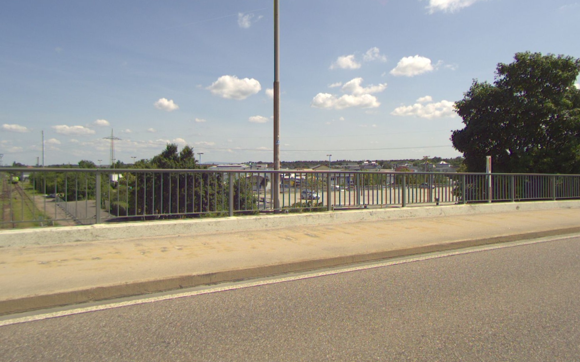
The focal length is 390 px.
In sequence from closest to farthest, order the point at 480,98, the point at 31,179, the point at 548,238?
the point at 31,179
the point at 548,238
the point at 480,98

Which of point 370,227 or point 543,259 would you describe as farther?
point 370,227

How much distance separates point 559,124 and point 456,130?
5208mm

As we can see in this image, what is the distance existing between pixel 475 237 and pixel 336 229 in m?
2.65

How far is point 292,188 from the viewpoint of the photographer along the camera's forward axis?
341 inches

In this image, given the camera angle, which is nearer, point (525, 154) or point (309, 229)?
point (309, 229)

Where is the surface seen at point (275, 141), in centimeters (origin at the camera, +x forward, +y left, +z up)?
(872, 34, 85)

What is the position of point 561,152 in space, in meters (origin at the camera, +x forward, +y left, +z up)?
(21.09, -13.86, 1.45)

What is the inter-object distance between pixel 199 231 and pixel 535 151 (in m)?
21.0

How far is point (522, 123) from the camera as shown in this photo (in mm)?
23387

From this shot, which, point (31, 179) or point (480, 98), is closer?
point (31, 179)

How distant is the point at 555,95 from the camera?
72.2ft

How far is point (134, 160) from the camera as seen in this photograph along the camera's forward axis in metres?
59.9

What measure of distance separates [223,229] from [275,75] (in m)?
3.51

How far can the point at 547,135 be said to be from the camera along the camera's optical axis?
24.2 metres

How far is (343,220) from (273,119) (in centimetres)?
269

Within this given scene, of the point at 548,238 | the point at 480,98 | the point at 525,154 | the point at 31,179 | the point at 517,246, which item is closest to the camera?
the point at 31,179

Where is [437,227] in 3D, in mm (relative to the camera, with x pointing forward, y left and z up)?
(8419, -3040, -931)

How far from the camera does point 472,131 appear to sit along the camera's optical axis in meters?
24.3

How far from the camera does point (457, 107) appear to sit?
25.8 m

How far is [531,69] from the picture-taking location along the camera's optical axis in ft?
77.9

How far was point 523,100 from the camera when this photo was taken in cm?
2718

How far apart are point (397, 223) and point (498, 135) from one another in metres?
18.2
